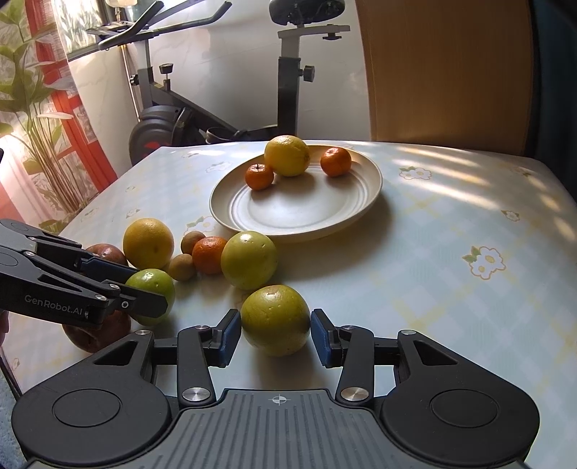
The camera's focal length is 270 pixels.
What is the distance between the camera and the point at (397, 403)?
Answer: 0.052 m
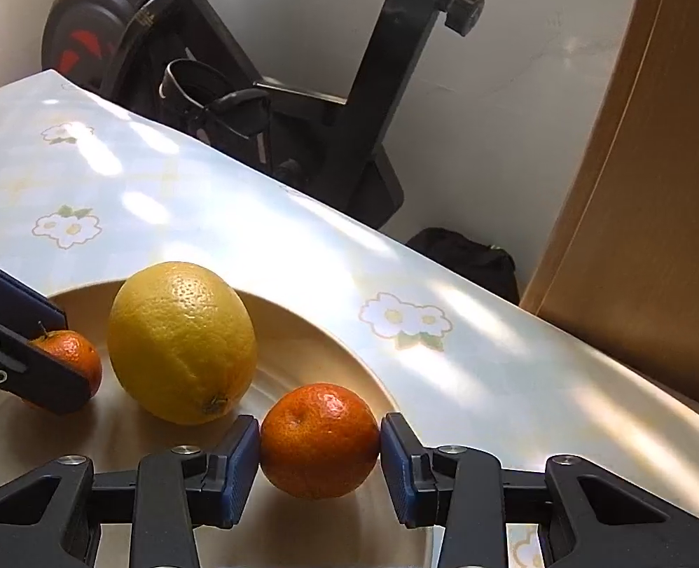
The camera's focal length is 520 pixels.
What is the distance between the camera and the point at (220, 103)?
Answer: 0.518 m
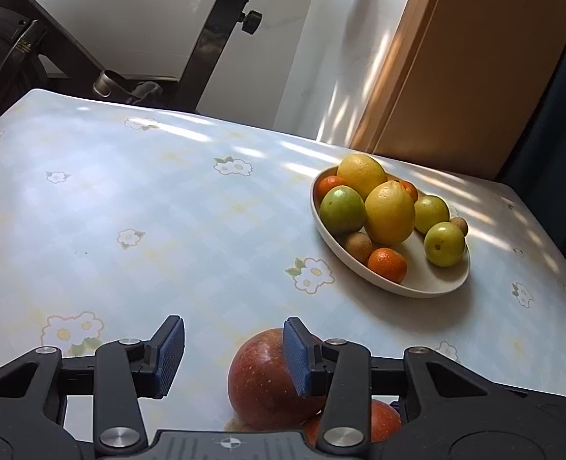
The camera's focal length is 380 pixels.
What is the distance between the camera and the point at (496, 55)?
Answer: 0.508 m
